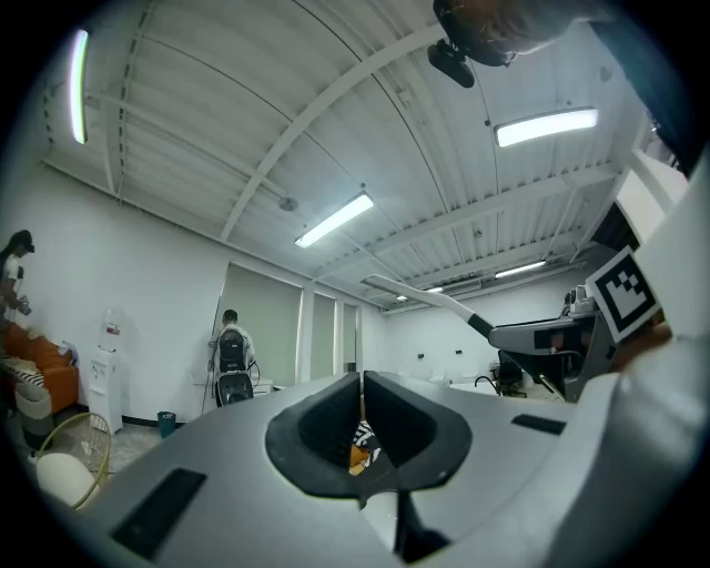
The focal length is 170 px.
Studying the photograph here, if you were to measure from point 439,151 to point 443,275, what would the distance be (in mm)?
2691

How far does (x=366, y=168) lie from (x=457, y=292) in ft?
12.35

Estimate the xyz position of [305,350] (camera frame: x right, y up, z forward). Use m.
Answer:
(-0.980, -1.209, 2.958)

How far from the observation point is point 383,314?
16.828ft

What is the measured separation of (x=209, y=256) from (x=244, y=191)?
135.9 cm

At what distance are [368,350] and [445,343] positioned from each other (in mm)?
2128

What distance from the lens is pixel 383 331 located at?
17.224 ft

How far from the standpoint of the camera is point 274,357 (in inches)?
101.13

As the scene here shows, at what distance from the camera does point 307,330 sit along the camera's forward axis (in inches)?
123.59

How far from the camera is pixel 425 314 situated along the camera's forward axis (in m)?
4.67

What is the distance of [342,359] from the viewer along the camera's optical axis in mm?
3689

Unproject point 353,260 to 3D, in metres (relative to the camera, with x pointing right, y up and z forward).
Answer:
(-0.075, 0.451, 2.879)

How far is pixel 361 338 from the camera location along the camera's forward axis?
4353mm

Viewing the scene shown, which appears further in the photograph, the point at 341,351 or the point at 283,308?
the point at 341,351

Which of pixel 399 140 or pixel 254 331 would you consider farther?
pixel 254 331

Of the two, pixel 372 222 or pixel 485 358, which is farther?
pixel 485 358

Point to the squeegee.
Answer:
(427, 300)

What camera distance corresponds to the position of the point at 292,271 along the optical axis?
10.786 feet
